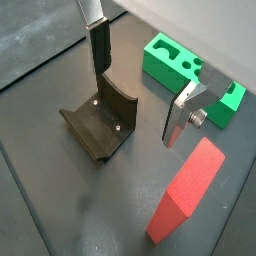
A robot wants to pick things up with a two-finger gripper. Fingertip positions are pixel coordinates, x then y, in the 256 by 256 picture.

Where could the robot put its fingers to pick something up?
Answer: [[169, 167], [205, 209]]

